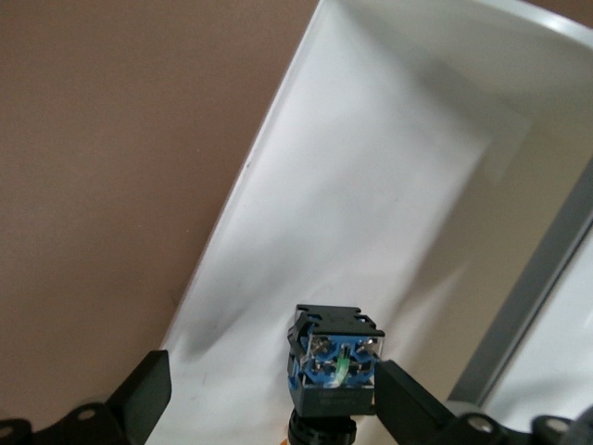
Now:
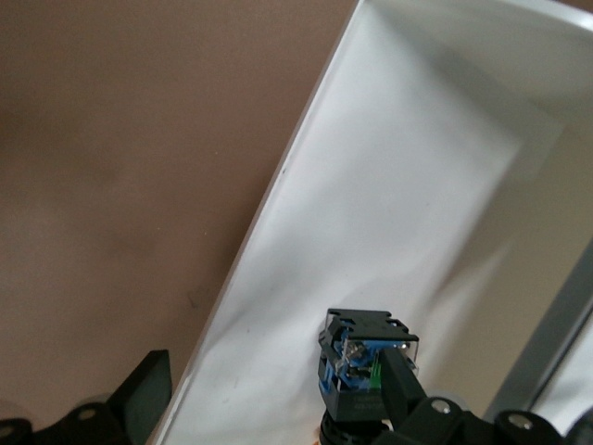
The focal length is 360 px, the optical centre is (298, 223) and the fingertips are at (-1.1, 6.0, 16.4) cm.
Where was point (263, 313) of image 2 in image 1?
[231, 309]
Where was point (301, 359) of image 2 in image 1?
[270, 355]
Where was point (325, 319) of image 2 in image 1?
[294, 315]
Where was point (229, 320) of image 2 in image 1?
[196, 316]
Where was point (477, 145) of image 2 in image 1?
[446, 142]
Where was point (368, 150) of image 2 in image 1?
[335, 145]
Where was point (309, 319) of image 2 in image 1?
[278, 315]
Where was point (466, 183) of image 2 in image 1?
[435, 179]
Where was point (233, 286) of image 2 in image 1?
[198, 282]
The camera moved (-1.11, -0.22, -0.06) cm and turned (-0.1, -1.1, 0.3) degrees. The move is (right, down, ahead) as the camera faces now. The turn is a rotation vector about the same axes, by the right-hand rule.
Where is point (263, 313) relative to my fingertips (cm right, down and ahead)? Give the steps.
In image 1: (231, 309)
Lens distortion: small
Without the rotation = (231, 309) rotated by (0.1, 1.1, -0.3) degrees = (239, 308)
Parallax in x = 239 - 263 = -24 px
Pixels from centre = 239 - 298 = -59 px
Depth = (focal length * move right - pixels from centre * move ahead) / parallax = (360 * (-1.11) - (-59) * (-0.06)) / (-24) = (-399.6 - 3.54) / (-24) = -403.14 / (-24) = 16.8 cm
Right of the camera = (x - centre x) * depth / focal length = (263 - 298) * 16.8 / 360 = -1.6 cm
Down from the camera = (y - centre y) * depth / focal length = (313 - 223) * 16.8 / 360 = 4.2 cm
From the fingertips = (right, down, depth) - fingertips = (-1.6, 4.2, 16.8) - (-1.1, 6.0, 16.4) = (-0.5, -1.8, 0.4) cm
If I closed now, would that point be between the fingertips? maybe
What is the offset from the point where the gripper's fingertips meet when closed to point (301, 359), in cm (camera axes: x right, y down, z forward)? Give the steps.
In image 1: (270, 355)
Lens distortion: small
Without the rotation = (270, 355) rotated by (0.1, 1.1, -0.3) degrees = (278, 354)
Parallax in x = 278 - 301 = -23 px
Pixels from centre = 278 - 298 = -20 px
Depth = (focal length * move right - pixels from centre * move ahead) / parallax = (360 * (-1.11) - (-20) * (-0.06)) / (-23) = (-399.6 - 1.2) / (-23) = -400.8 / (-23) = 17.4 cm
Right of the camera = (x - centre x) * depth / focal length = (301 - 298) * 17.4 / 360 = 0.1 cm
Down from the camera = (y - centre y) * depth / focal length = (359 - 223) * 17.4 / 360 = 6.6 cm
From the fingertips = (right, down, depth) - fingertips = (0.1, 6.6, 17.4) - (-1.1, 6.0, 16.4) = (1.2, 0.6, 1.0) cm
If I closed now, would that point be between the fingertips? maybe
